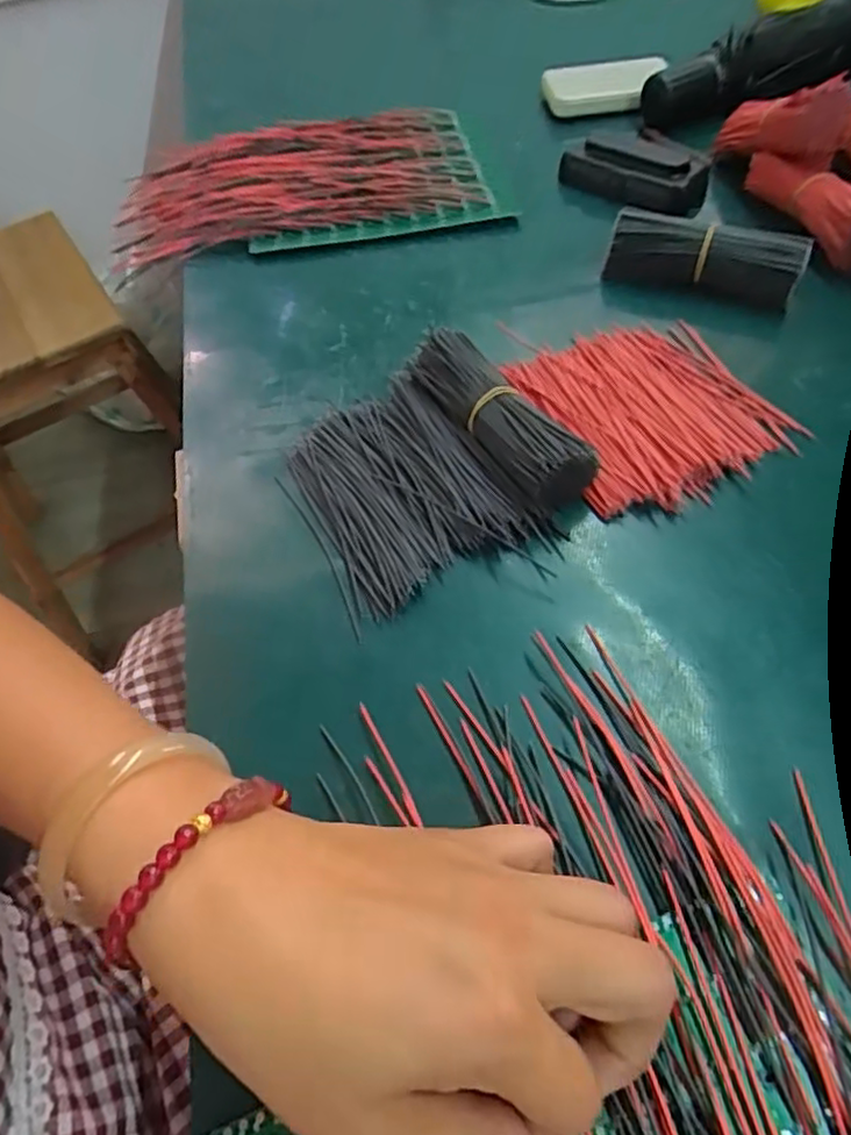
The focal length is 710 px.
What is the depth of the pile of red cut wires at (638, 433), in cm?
38.6
